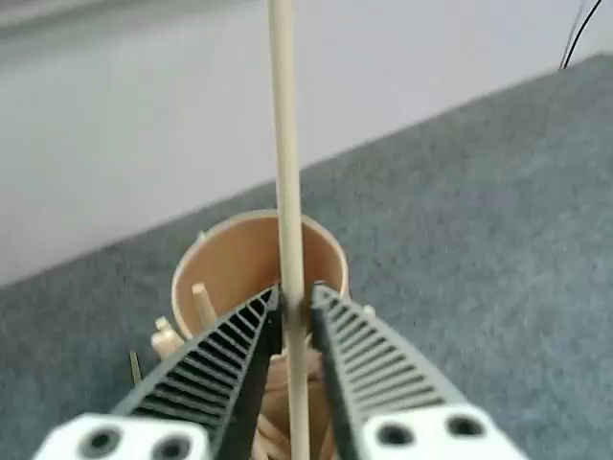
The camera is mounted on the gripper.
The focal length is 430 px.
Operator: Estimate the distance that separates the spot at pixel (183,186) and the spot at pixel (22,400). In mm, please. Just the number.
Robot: 270
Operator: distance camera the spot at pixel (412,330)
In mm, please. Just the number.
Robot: 374
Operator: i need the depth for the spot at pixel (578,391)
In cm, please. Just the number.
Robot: 33.8
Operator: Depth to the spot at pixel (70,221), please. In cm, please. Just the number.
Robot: 48.2
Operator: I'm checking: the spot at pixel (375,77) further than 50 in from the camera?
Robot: nope
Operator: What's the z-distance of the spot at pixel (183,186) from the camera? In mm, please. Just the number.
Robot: 530
